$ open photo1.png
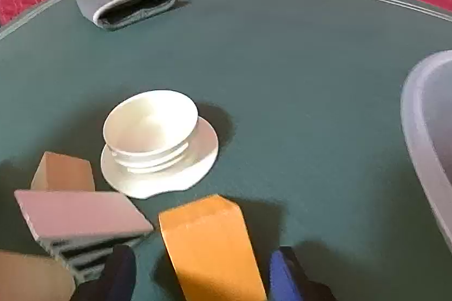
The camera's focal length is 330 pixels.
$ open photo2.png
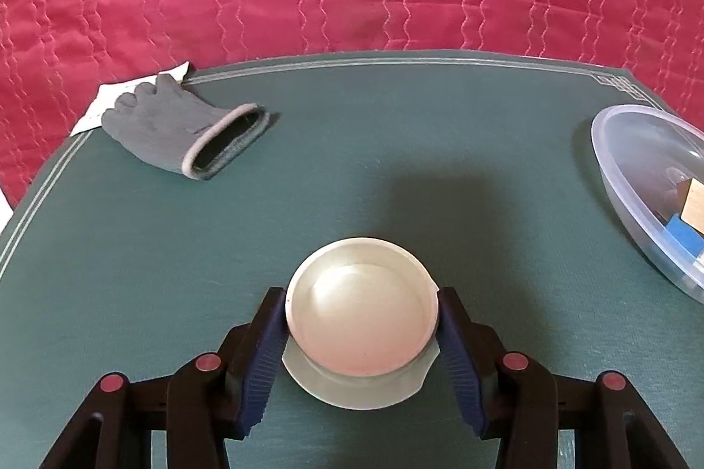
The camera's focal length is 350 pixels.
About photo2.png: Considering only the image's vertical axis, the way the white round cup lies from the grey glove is down.
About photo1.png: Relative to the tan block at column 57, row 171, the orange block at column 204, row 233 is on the right in the image.
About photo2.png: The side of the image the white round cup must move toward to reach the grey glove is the left.
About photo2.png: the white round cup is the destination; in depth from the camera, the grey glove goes closer
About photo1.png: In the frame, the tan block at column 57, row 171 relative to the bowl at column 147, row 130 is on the left.
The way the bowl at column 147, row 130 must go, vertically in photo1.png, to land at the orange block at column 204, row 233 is down.
